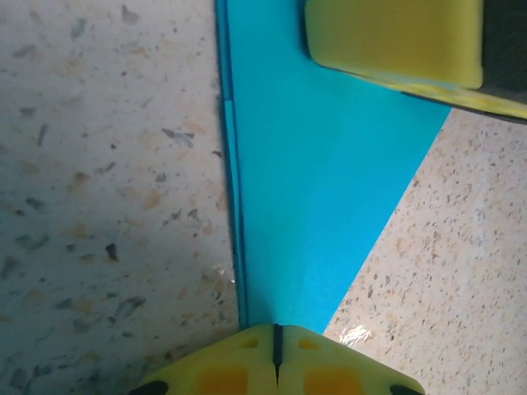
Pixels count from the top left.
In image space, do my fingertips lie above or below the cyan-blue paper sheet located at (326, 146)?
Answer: Below.
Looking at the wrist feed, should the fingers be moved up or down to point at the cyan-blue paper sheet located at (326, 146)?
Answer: Up.
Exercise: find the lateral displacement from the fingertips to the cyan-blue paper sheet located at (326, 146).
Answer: Right: 13 mm.
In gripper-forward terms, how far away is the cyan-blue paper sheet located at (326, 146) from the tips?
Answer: 27 mm.
